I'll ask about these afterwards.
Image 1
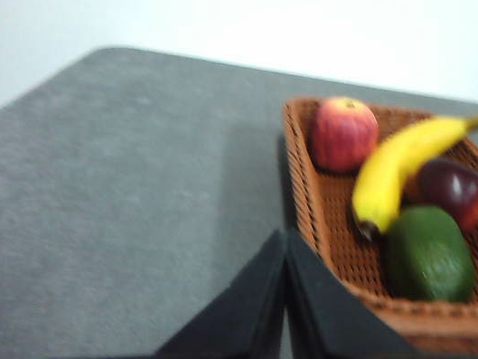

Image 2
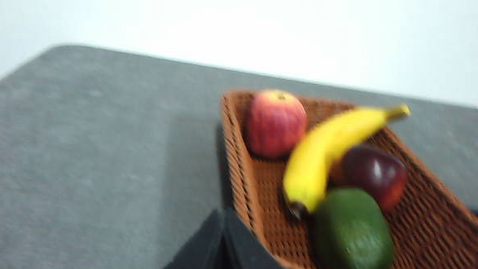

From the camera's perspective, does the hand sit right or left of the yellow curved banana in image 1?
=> left
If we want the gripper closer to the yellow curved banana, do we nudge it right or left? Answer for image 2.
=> right
